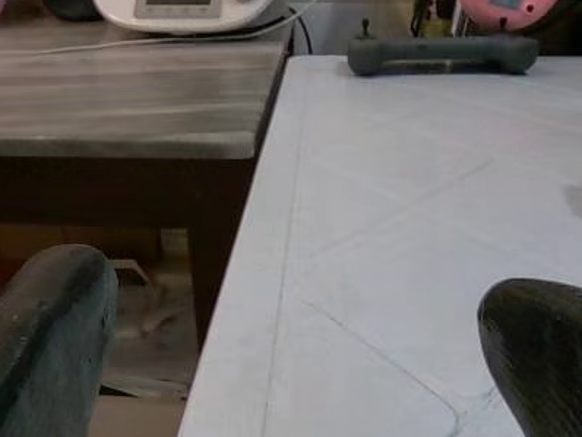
Say whether the spot at pixel (x=136, y=161) is located less than 80 cm from the camera that shot this.
[A] Yes [B] No
=> A
Of the two, the spot at pixel (x=145, y=29) and the spot at pixel (x=304, y=295), which is closest to the camera?
[A] the spot at pixel (x=304, y=295) [B] the spot at pixel (x=145, y=29)
=> A
Estimate how far from the lens the spot at pixel (x=527, y=203) is.
[A] 6.7 cm [B] 20.6 cm [C] 11.8 cm [D] 36.1 cm
=> D
Estimate the camera's range to the spot at pixel (x=297, y=433).
[A] 19.7 cm [B] 32.5 cm [C] 53.6 cm
=> A
From this vantage point, how far off is the spot at pixel (x=541, y=265)?
[A] 88.7 cm [B] 153.3 cm [C] 29.7 cm [D] 51.3 cm
=> C
Range to the spot at pixel (x=16, y=417)?
[A] 6.1 cm [B] 4.1 cm
=> A
In three-dimensional space, how far apart are the spot at pixel (x=541, y=265) and the spot at pixel (x=145, y=29)?
[A] 40.6 cm [B] 67.3 cm
=> B
